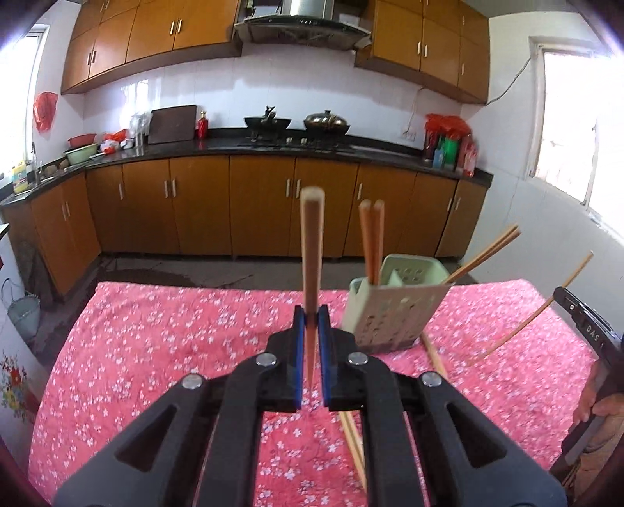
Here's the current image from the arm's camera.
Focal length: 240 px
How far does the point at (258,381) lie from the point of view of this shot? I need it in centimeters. 6.5 centimeters
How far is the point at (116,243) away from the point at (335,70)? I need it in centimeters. 213.7 centimeters
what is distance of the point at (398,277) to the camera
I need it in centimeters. 32.1 centimeters
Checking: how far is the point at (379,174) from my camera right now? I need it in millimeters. 1392 millimeters
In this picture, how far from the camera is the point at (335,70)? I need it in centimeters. 145.8 centimeters
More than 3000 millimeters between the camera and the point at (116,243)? Nope
